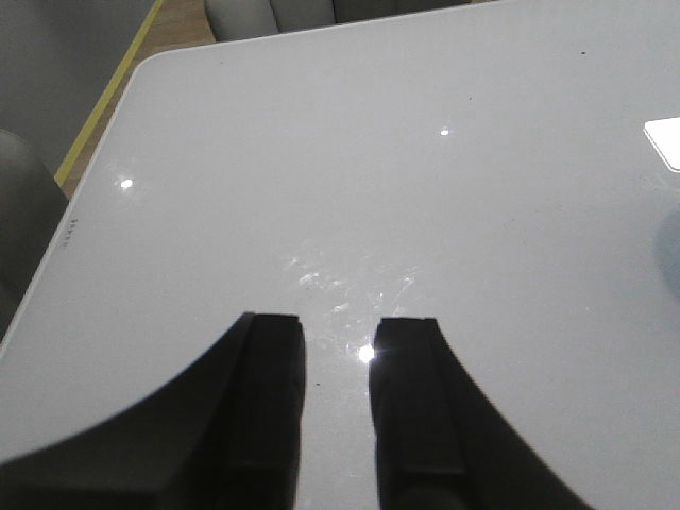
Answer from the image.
pixel (526, 157) z-depth: 0.536 m
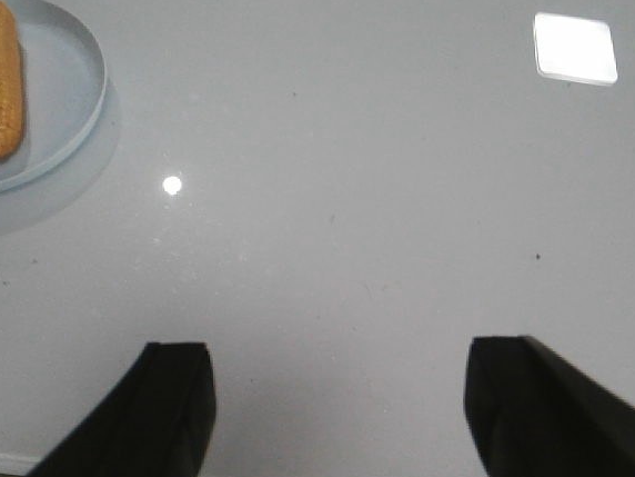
pixel (130, 467) z-depth: 0.078 m
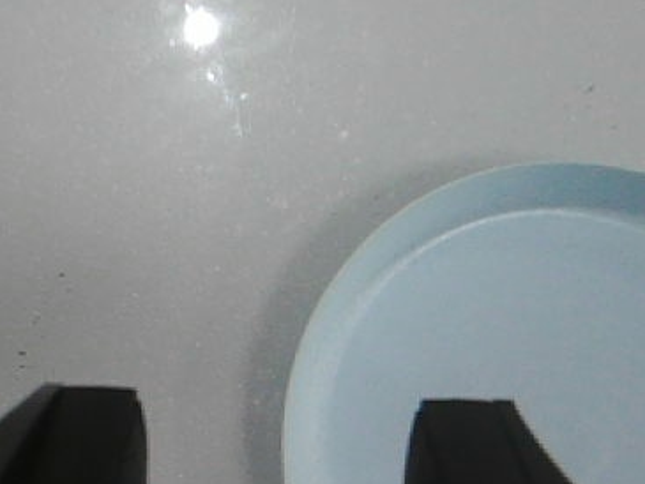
pixel (308, 2) z-depth: 0.330 m
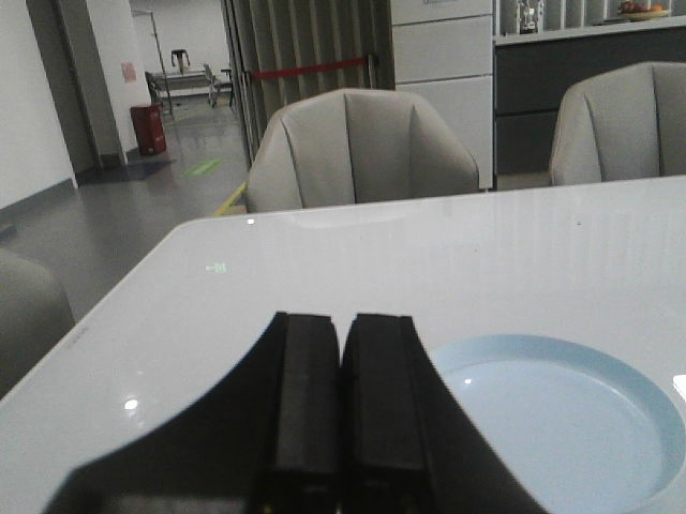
pixel (408, 295) z-depth: 0.580 m
